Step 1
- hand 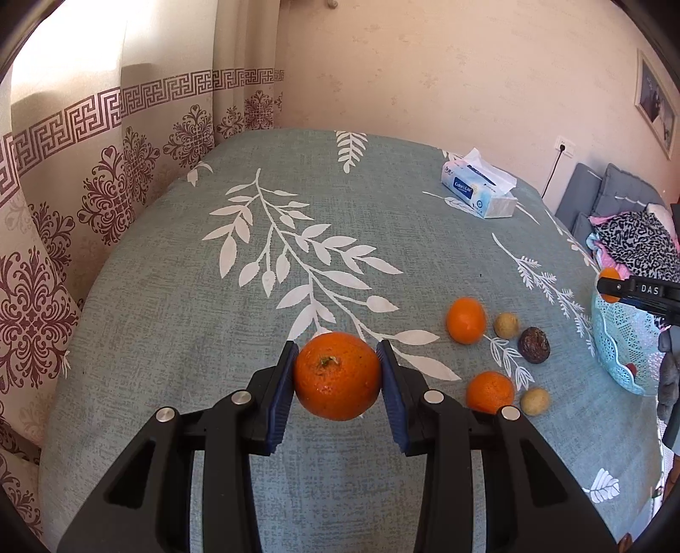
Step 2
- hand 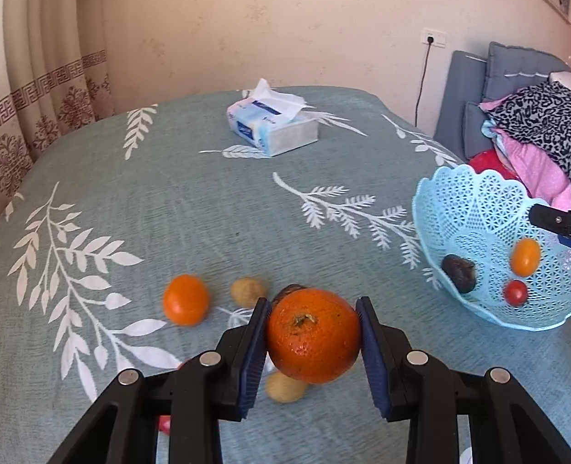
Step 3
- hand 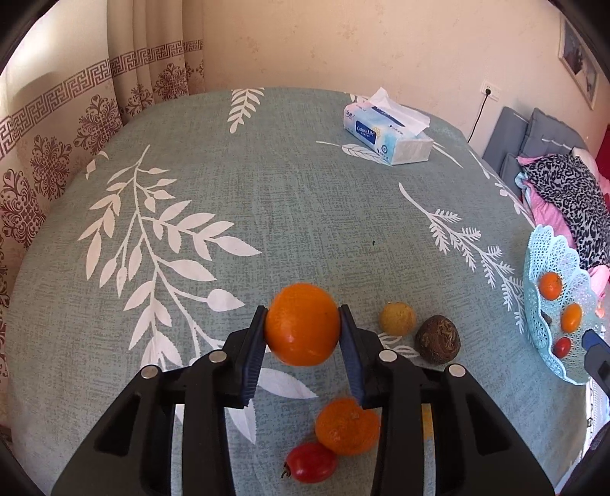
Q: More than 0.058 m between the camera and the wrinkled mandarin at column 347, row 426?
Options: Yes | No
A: Yes
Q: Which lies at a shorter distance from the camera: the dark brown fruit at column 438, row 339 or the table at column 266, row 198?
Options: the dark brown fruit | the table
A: the dark brown fruit
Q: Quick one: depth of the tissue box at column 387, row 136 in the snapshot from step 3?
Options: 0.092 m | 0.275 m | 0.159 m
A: 0.275 m
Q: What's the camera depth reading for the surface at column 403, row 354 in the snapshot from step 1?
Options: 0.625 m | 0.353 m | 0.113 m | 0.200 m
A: 0.200 m
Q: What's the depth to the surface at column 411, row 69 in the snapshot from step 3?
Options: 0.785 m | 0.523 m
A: 0.785 m
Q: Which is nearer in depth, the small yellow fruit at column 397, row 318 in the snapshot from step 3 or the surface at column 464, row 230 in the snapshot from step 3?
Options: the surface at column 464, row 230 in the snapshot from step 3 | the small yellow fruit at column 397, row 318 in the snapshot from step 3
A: the small yellow fruit at column 397, row 318 in the snapshot from step 3
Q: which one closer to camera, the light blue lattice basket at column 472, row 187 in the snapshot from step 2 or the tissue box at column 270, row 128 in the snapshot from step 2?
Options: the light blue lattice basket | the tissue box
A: the light blue lattice basket
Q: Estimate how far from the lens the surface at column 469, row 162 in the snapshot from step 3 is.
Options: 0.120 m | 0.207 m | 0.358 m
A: 0.358 m
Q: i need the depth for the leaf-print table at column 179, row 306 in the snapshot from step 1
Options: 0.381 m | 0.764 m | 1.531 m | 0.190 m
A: 0.190 m
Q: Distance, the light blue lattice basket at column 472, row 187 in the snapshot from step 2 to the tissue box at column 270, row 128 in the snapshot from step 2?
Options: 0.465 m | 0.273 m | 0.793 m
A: 0.273 m
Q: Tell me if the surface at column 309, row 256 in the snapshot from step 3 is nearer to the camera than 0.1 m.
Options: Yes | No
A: No
